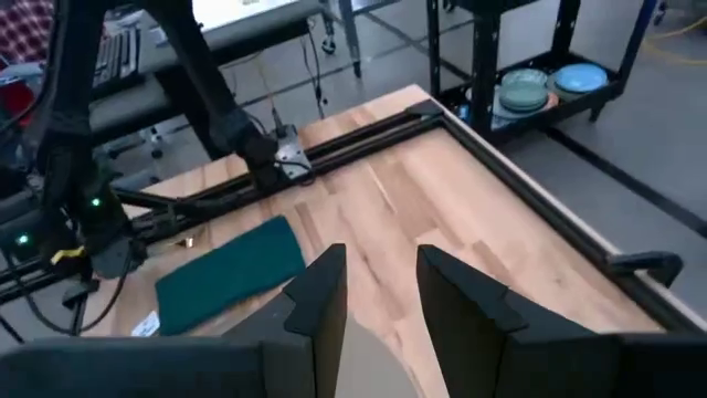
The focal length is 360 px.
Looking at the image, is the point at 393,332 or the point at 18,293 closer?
the point at 393,332

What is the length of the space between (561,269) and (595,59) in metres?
2.183

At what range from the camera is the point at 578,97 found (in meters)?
1.670

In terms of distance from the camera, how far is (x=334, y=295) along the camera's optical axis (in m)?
0.074

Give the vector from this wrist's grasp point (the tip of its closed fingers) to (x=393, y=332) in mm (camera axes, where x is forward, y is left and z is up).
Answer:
(359, -44, -155)

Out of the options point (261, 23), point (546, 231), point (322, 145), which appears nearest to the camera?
point (546, 231)

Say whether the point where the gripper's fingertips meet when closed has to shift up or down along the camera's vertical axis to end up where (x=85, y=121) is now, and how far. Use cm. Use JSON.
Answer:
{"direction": "up", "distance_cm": 11.5}

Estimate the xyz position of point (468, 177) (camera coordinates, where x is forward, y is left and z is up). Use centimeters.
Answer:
(63.5, -20.7, 3.9)

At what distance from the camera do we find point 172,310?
1.804 feet

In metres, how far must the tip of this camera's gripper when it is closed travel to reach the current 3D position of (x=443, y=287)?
0.028

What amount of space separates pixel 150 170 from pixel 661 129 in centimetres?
295.7

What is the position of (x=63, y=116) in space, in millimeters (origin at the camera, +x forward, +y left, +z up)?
(421, 341, 98)

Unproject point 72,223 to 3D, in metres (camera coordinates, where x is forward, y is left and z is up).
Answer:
(0.482, 0.379, -0.033)

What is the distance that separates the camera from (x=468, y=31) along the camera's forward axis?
2861 millimetres

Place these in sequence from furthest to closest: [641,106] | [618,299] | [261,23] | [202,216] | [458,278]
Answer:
[641,106] > [261,23] > [202,216] > [618,299] > [458,278]

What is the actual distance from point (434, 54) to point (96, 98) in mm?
1472

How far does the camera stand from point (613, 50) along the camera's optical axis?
6.956ft

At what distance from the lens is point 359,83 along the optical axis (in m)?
2.610

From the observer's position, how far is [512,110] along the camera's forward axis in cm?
167.1

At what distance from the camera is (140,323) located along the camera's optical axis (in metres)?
0.557

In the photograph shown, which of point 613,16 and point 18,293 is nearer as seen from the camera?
point 18,293

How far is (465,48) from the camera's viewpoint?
2665 millimetres

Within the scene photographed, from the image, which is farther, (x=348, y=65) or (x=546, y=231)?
(x=348, y=65)

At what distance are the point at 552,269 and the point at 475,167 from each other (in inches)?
9.06

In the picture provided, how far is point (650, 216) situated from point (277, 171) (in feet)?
5.034

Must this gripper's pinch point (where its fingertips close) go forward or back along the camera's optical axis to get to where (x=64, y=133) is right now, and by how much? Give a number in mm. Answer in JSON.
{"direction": "forward", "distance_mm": 310}

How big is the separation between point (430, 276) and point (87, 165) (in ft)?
1.692
